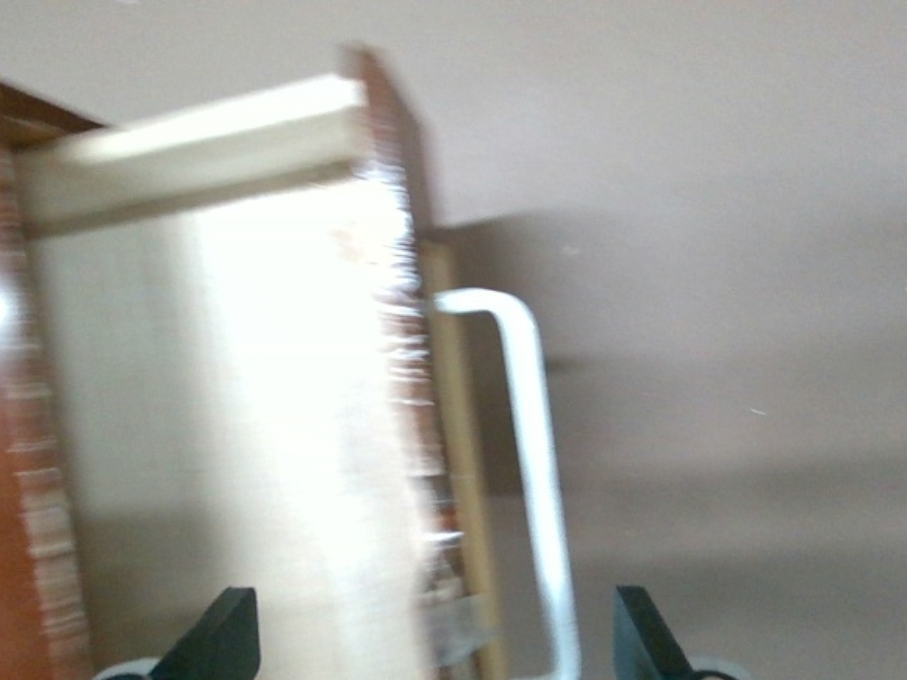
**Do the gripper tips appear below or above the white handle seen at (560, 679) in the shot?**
above

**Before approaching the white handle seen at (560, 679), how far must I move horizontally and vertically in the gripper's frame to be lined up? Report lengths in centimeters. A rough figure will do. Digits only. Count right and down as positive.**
[5, 6]

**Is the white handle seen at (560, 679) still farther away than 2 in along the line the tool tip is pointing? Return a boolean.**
true

